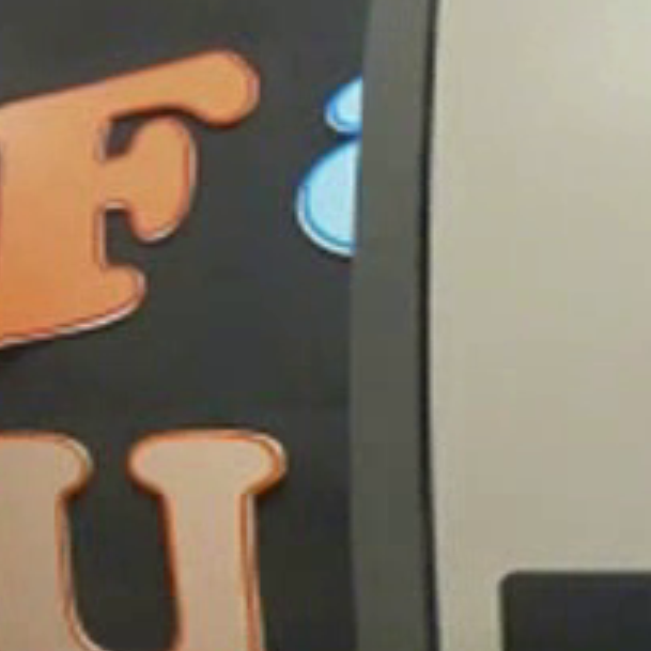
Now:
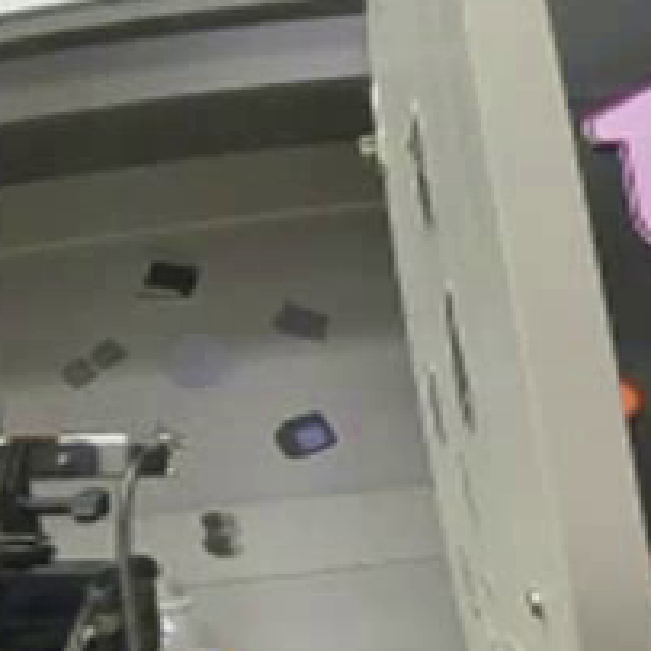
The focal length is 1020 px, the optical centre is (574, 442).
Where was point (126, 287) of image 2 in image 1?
hidden
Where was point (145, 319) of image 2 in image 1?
hidden
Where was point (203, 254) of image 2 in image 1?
out of view
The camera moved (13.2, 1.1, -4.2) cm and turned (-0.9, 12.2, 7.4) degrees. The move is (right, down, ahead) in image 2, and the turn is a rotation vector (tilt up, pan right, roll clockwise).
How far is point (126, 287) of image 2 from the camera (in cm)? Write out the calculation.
In image 1: hidden, so can't triangulate
Estimated depth ≈ 89.5 cm
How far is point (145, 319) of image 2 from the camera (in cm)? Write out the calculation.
In image 1: hidden, so can't triangulate
Estimated depth ≈ 90.2 cm
